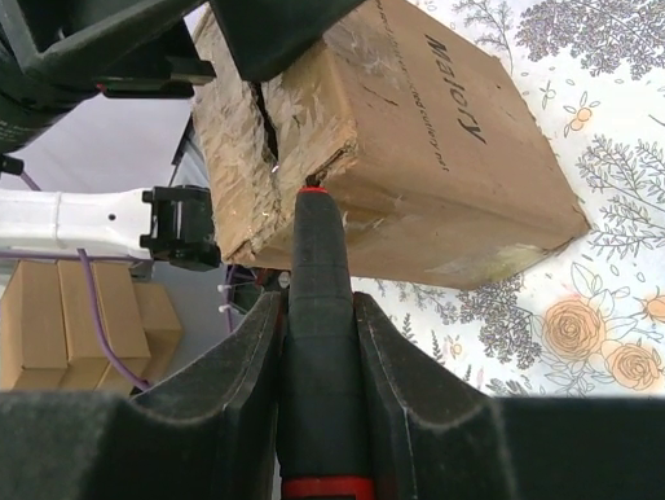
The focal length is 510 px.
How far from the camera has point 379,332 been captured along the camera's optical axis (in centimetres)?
10.9

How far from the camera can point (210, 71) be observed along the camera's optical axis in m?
0.230

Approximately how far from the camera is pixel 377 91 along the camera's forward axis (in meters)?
0.216

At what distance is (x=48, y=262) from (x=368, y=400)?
0.744 m

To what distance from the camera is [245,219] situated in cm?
23.9

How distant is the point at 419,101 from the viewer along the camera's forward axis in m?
0.242

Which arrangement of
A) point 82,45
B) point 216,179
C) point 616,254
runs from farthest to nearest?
point 616,254, point 216,179, point 82,45

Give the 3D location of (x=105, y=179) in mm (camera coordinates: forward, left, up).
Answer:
(789, 357, 111)

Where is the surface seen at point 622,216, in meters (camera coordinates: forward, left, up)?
(0.322, -0.184, 0.021)

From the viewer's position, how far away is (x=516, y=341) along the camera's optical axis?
0.365 metres

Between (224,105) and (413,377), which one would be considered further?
(224,105)

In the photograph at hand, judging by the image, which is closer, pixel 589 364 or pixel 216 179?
pixel 216 179

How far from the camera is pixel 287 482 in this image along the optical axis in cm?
9.8

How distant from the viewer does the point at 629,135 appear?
12.74 inches

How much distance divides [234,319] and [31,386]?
0.256 m

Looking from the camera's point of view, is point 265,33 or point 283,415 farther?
point 265,33

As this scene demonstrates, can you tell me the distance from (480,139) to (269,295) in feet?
0.591

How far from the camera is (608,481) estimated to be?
0.031m

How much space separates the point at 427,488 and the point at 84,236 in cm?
49.9

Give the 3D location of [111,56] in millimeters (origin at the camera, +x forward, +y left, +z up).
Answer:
(156, 69, 61)

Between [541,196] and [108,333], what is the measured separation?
58.6 centimetres

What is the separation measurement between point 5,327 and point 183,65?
1.998ft

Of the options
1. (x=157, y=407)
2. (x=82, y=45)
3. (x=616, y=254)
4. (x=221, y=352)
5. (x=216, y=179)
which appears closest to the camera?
(x=157, y=407)
